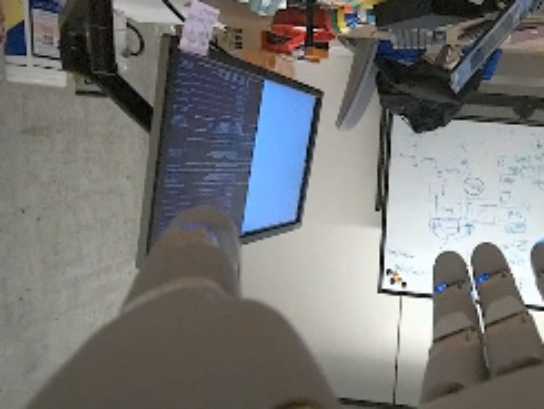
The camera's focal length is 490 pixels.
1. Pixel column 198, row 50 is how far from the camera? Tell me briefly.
The camera is 0.95 m from pixel column 198, row 50.
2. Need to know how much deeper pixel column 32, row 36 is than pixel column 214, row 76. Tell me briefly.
Roughly 0.24 m.
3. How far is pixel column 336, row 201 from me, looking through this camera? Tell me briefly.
Maybe 2.53 m.
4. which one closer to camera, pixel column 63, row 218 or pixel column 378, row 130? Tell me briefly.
The closer one is pixel column 63, row 218.
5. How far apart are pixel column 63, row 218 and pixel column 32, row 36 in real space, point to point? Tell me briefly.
That's roughly 0.57 m.
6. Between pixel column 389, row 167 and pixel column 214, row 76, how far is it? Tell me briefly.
I get 1.34 m.
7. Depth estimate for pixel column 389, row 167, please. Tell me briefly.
Approximately 2.19 m.
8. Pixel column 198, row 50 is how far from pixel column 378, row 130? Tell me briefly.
~1.58 m
